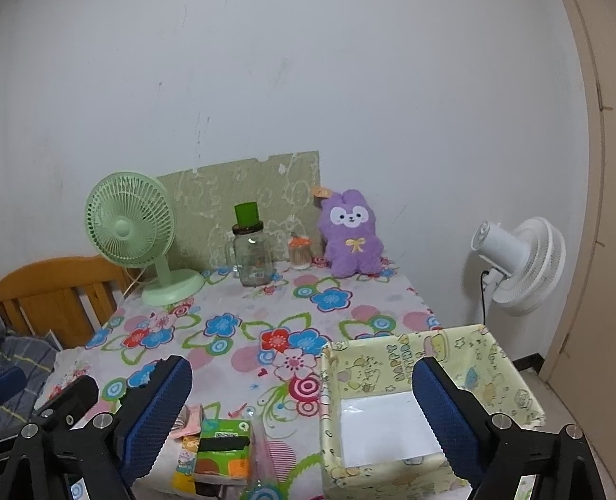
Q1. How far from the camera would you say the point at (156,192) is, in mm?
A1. I'd say 513 mm.

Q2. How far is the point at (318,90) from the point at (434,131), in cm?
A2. It's about 32.6 cm.

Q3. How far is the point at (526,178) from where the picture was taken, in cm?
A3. The camera is 74.8 cm from the point at (526,178).

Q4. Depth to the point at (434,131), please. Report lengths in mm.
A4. Depth: 698 mm.

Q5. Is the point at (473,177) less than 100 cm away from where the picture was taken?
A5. Yes.

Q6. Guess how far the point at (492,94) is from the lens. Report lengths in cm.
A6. Somewhere near 65.8 cm.

